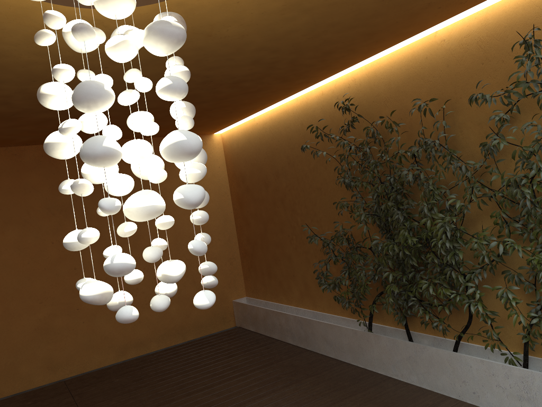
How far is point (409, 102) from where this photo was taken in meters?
4.15

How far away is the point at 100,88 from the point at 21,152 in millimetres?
5066

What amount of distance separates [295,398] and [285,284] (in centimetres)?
216

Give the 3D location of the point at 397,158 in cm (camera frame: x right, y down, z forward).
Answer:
(117, -42, 436)

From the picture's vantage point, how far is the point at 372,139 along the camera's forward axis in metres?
4.59

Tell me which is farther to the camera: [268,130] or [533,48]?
[268,130]

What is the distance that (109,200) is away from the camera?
159 cm

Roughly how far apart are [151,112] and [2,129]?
1.53m

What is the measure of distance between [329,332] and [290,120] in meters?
2.53

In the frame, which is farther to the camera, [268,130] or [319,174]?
[268,130]

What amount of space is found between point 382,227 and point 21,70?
3178 mm

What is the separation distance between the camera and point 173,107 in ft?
6.74

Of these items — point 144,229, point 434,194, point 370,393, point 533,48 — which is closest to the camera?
point 533,48

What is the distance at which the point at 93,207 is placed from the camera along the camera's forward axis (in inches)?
249

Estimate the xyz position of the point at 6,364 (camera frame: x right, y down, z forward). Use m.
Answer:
(-3.19, 1.94, 5.67)

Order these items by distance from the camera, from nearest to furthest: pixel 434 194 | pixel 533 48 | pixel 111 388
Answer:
pixel 533 48 → pixel 434 194 → pixel 111 388

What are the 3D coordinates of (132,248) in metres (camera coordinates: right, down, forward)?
(-1.94, 0.62, 6.54)

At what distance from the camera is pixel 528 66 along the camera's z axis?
9.56ft

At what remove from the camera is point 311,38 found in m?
3.54

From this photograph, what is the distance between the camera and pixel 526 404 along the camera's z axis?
332 centimetres

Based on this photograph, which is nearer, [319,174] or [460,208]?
[460,208]

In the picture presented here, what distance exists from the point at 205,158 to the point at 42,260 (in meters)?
4.75

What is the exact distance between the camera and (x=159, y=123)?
5.86 meters
